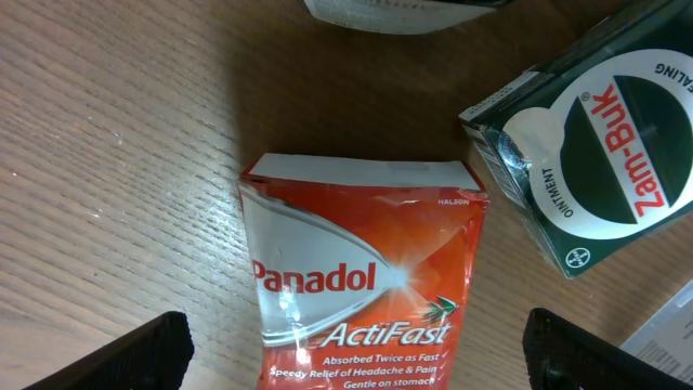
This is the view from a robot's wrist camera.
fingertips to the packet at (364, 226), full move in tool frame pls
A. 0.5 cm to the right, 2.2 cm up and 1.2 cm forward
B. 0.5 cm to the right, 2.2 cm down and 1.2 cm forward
A
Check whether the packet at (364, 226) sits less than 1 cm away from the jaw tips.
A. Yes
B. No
B
